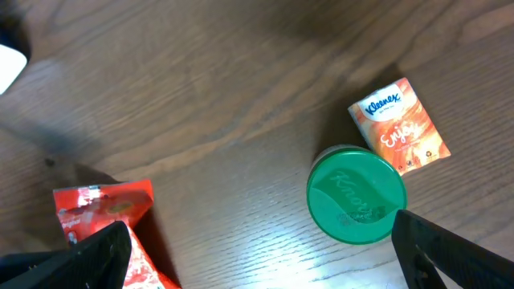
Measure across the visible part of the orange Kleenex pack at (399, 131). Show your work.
Physical size ≈ 7.3 cm
Edge pixels: (376, 91), (420, 167)
Size in the image = √((420 − 376)² + (167 − 91)²) = 88 px
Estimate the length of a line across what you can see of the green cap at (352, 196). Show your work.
Physical size ≈ 6.3 cm
Edge pixels: (329, 235), (377, 156)
Size in the image = √((377 − 329)² + (235 − 156)²) = 92 px
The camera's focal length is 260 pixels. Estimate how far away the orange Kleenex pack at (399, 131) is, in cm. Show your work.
Distance = focal length × physical size / size in the image = 260 × 7.3 / 88 = 21.6 cm
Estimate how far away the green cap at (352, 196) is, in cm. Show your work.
Distance = focal length × physical size / size in the image = 260 × 6.3 / 92 = 17.8 cm
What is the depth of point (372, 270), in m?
0.25
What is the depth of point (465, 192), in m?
0.23
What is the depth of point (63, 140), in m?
0.34
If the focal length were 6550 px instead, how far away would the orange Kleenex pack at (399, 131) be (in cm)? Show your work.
Distance = focal length × physical size / size in the image = 6550 × 7.3 / 88 = 543.4 cm
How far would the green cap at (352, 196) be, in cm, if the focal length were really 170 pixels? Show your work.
Distance = focal length × physical size / size in the image = 170 × 6.3 / 92 = 11.6 cm
